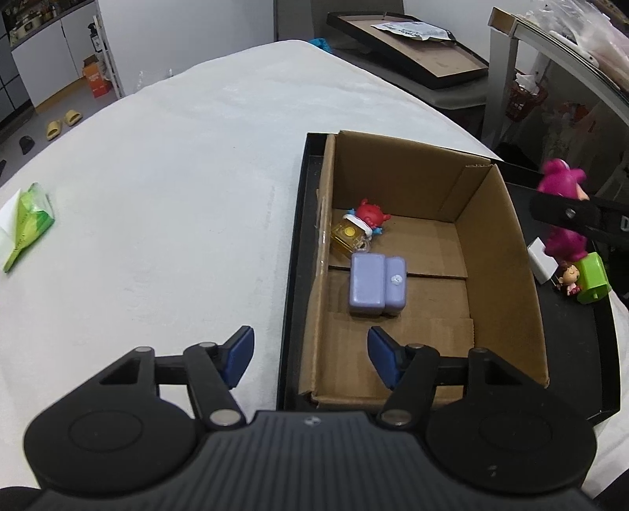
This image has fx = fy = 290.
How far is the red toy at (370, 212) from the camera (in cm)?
24.3
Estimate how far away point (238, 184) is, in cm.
30.4
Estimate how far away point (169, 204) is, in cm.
29.1
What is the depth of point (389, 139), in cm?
20.6
